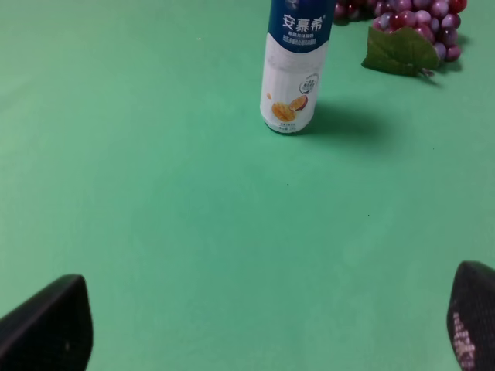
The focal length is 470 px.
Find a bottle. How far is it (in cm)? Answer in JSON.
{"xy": [299, 26], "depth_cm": 31.0}
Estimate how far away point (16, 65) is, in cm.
45.0
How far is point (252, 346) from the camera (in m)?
0.311
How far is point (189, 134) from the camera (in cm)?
40.7
